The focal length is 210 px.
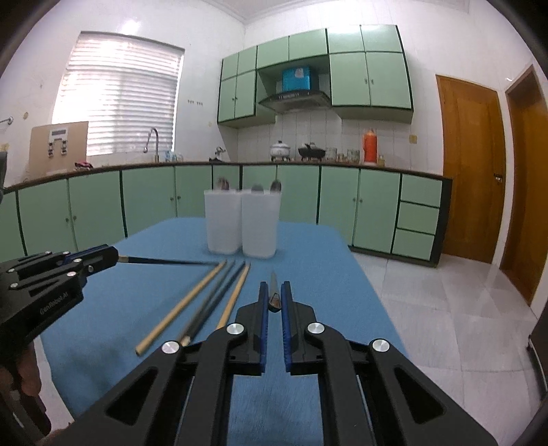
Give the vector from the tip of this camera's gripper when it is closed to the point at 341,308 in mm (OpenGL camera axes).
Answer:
(86, -59, -118)

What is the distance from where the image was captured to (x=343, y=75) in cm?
153.1

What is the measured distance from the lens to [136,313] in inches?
8.25

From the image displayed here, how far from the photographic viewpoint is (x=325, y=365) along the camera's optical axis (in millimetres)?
60

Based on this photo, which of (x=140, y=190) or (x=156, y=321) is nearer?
(x=156, y=321)

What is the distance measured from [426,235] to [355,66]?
170.2 cm

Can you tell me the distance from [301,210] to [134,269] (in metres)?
1.83

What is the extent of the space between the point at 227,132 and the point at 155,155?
1.24 meters

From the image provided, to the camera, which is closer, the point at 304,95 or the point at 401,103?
the point at 401,103

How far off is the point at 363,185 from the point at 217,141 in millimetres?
1970

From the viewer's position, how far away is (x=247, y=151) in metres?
2.88

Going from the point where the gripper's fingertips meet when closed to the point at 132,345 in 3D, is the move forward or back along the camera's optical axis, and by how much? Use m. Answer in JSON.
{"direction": "forward", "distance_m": 0.029}

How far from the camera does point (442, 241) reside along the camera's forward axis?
4.457 feet

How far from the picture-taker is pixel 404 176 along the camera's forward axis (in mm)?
1441

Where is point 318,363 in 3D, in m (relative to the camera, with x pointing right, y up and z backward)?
(0.016, -0.047, -0.065)

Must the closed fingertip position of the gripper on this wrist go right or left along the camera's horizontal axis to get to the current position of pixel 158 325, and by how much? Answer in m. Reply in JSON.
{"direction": "left", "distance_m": 0.129}

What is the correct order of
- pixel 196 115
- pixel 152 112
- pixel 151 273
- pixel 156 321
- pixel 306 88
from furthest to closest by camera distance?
pixel 196 115 → pixel 306 88 → pixel 152 112 → pixel 151 273 → pixel 156 321

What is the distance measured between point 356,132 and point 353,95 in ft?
1.80

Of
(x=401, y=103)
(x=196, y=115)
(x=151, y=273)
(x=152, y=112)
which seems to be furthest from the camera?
(x=196, y=115)

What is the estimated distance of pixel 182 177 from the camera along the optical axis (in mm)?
1669

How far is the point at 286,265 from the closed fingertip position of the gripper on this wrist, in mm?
245

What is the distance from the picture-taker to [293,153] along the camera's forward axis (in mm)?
2529

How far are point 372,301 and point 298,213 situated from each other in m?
1.84

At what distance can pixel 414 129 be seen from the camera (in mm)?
1676

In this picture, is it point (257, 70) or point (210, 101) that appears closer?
point (257, 70)

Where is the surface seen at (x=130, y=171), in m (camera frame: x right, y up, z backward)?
(-1.075, 0.469, -1.259)

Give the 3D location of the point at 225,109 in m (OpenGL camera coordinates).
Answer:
(-0.643, 1.630, -2.383)
